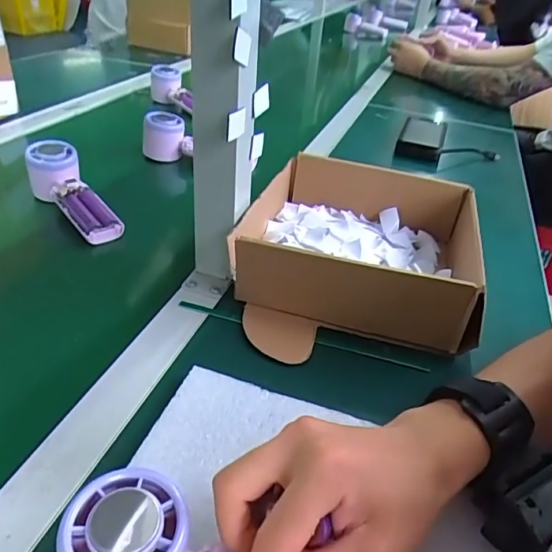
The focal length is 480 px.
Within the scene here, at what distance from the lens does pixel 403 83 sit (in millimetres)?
1352

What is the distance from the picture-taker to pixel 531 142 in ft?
4.474

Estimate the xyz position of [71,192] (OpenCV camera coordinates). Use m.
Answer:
(-0.229, -0.093, 0.542)

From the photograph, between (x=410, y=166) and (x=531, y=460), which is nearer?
(x=531, y=460)

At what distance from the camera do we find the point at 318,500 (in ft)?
0.681

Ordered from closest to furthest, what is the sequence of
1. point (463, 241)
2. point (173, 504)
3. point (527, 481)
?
point (173, 504) → point (527, 481) → point (463, 241)

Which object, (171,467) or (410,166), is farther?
(410,166)

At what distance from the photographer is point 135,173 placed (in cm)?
72.9

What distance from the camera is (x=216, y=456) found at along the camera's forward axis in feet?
1.009

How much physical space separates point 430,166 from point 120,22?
4.060 ft

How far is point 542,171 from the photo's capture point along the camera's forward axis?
1.240 metres

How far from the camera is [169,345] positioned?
399 mm

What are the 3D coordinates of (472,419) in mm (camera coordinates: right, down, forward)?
(111, 81, 273)

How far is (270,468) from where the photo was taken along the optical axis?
22.4 centimetres

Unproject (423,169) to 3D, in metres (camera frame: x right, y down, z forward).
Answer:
(0.229, -0.167, 0.755)

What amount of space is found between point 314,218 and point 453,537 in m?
0.328

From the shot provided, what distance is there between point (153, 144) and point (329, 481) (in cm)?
59.3

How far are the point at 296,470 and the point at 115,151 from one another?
0.620 m

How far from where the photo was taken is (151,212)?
30.00 inches

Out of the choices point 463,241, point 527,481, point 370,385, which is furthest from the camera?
point 463,241

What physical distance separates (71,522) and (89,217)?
0.360m

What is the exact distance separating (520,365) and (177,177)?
0.542 m

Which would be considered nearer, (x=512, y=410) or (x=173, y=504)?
(x=173, y=504)
